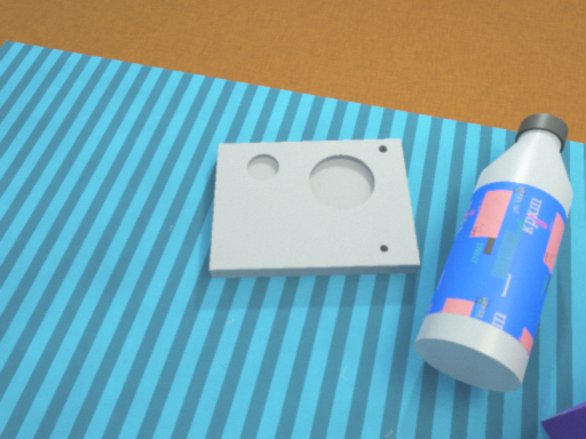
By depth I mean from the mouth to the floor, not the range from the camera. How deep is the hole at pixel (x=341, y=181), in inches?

0.2

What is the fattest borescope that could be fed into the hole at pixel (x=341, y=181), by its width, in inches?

1.8

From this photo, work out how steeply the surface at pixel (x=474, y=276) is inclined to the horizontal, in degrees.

30

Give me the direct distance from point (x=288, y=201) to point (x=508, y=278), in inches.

5.6

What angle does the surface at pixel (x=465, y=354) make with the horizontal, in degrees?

90

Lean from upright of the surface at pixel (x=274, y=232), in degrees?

90

